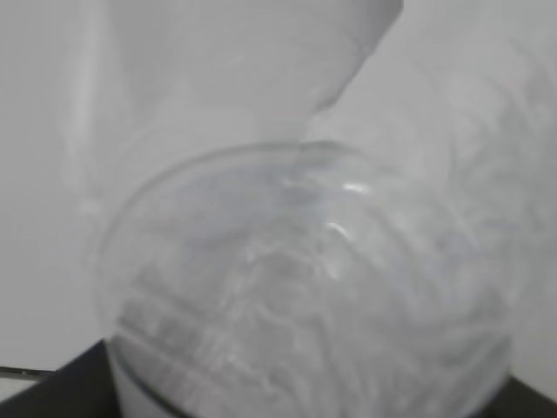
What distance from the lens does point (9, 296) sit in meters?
0.23

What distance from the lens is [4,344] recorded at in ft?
0.74

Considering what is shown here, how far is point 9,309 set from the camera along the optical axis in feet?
0.74

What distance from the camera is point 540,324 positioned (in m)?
0.15

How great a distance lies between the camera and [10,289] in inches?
8.97

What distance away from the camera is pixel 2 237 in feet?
0.76
